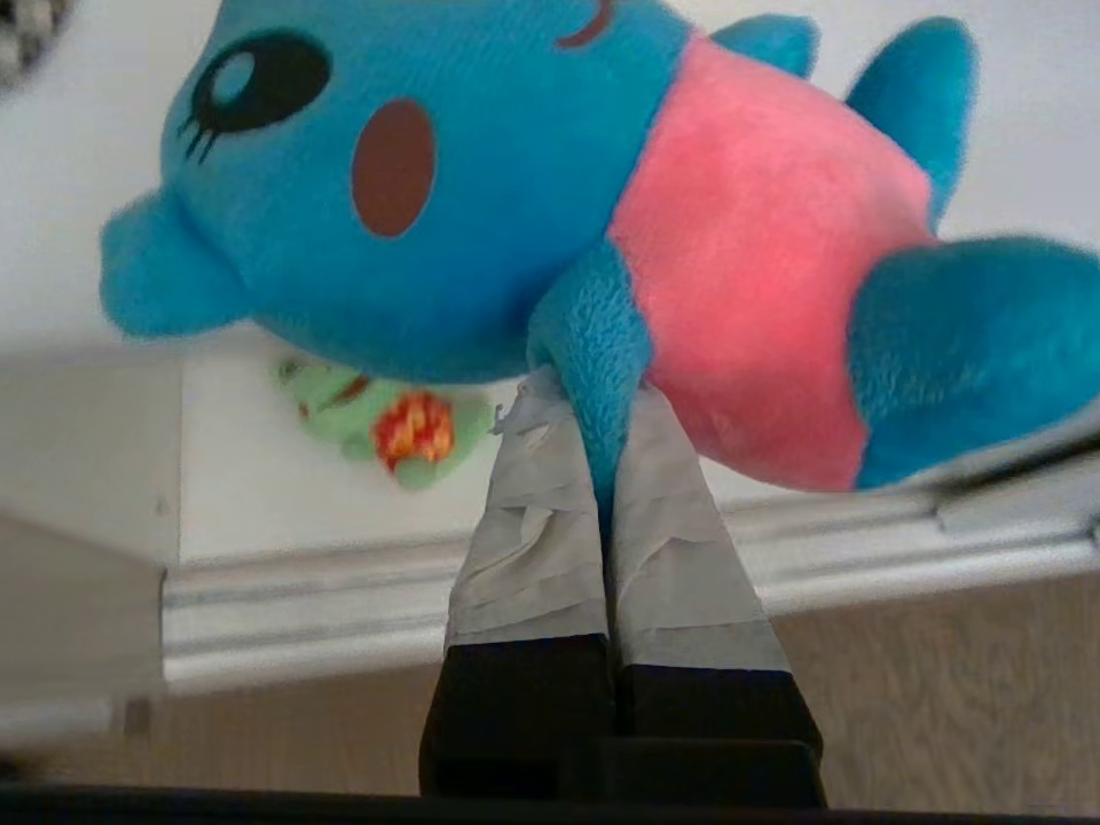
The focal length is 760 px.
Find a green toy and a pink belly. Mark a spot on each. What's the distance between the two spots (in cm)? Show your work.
Green toy: pixel (405, 425), depth ≈ 67.4 cm
Pink belly: pixel (776, 196), depth ≈ 11.5 cm
Difference in the image plane ≈ 13.8 cm
Depth difference = 67.4 - 11.5 = 55.9 cm
Straight-line distance = √(difference in the image plane² + depth difference²) = √(13.8² + 55.9²) = 57.6 cm
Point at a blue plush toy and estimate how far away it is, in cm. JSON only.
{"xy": [496, 187], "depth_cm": 11.6}
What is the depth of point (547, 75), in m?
0.117
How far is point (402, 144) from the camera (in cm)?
11.5
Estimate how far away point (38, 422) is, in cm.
44.8
